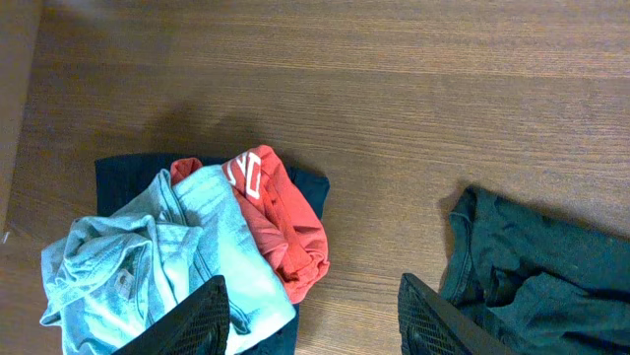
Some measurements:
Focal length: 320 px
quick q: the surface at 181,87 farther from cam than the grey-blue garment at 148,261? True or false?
true
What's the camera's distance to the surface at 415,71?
about 37.9cm
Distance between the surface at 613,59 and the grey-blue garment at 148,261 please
about 50.3cm
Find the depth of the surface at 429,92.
about 37.4cm
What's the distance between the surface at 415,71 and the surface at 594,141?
about 20.1cm
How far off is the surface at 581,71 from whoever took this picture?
about 34.1cm
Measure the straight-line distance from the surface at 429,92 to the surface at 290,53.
about 18.2cm
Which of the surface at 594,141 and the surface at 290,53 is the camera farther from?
the surface at 290,53
